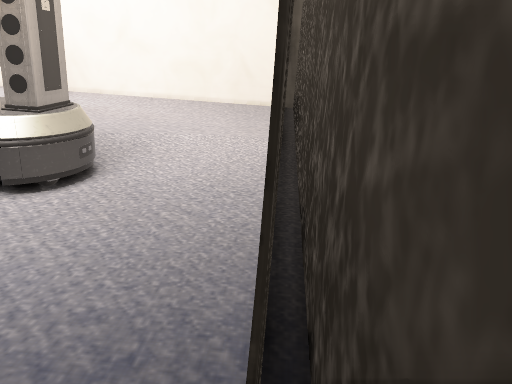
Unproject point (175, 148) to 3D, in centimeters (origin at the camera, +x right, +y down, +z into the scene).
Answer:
(-41.3, -22.3, 206.1)

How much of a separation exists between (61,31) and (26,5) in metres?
0.202

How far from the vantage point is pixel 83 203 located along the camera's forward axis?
1287mm

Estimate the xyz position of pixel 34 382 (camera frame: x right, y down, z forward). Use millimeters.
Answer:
(-335, 288, 608)

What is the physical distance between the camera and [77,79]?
4015mm

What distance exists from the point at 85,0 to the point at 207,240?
142.14 inches

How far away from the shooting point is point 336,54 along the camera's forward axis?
68.1 cm

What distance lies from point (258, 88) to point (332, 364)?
11.978ft

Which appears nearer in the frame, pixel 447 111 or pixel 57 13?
pixel 447 111

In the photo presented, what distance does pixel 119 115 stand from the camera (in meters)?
2.891

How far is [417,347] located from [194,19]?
13.049ft

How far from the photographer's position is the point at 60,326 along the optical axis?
2.394 ft

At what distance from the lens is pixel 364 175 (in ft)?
1.229

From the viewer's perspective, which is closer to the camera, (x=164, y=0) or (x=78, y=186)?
(x=78, y=186)

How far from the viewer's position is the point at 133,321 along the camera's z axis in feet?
2.479

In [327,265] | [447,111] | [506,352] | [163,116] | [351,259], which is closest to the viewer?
[506,352]

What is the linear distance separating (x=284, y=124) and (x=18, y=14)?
6.469 feet

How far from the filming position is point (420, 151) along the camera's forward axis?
0.753 feet

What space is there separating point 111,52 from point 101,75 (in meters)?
0.251

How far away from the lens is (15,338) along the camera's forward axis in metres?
0.693

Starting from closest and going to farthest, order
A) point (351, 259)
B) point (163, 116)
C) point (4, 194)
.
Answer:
point (351, 259) → point (4, 194) → point (163, 116)

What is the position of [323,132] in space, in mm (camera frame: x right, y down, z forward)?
(132, -116, 785)
